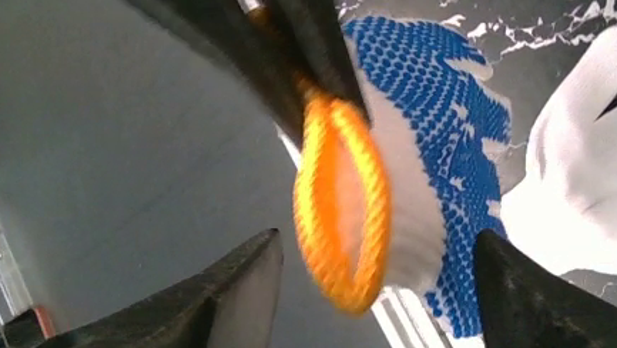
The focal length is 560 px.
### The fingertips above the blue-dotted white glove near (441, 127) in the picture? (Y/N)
N.

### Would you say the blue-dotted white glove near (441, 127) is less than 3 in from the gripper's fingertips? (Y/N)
Y.

